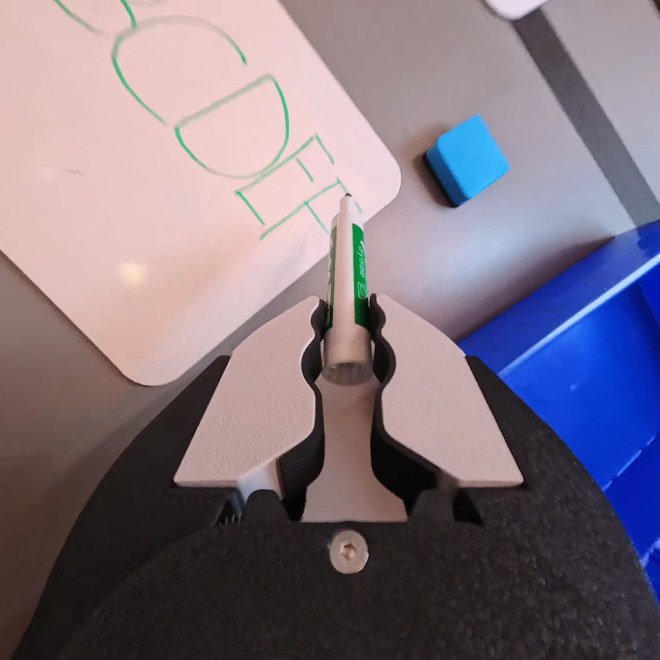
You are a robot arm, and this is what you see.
how far away is the spot at pixel (34, 336) from the camera in this shot
I need it in inches.

Depth: 7.5 in.

Relative to the camera, is the spot at pixel (641, 45) farther off than the spot at pixel (258, 47)?

Yes.

The spot at pixel (277, 87) vs the spot at pixel (495, 133): is the first one farther from the camera?

No.

